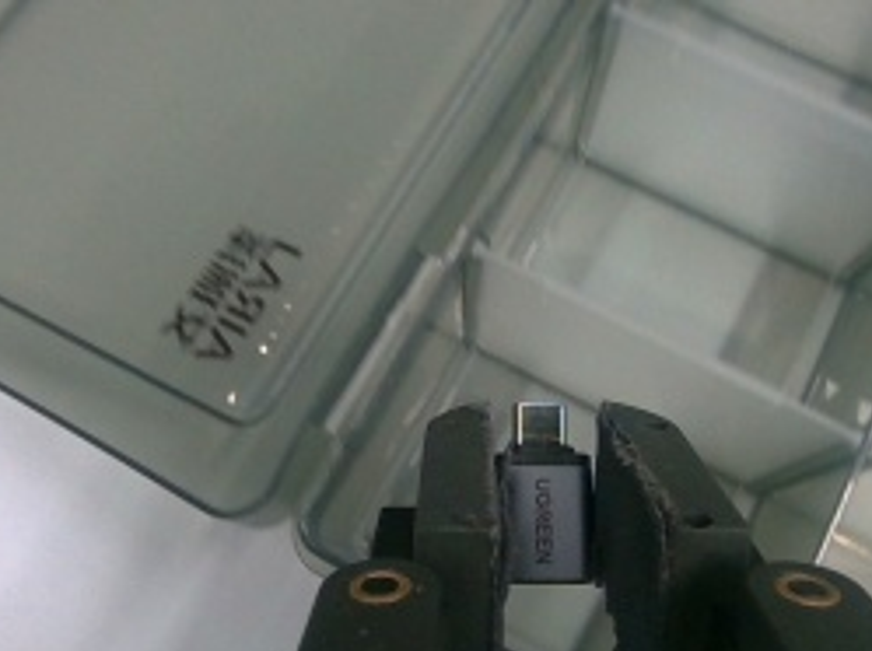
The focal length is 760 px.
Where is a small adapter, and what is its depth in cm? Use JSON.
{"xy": [537, 463], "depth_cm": 9.2}
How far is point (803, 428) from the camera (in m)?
0.111
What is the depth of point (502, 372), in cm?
14.7
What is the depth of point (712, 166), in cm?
14.2
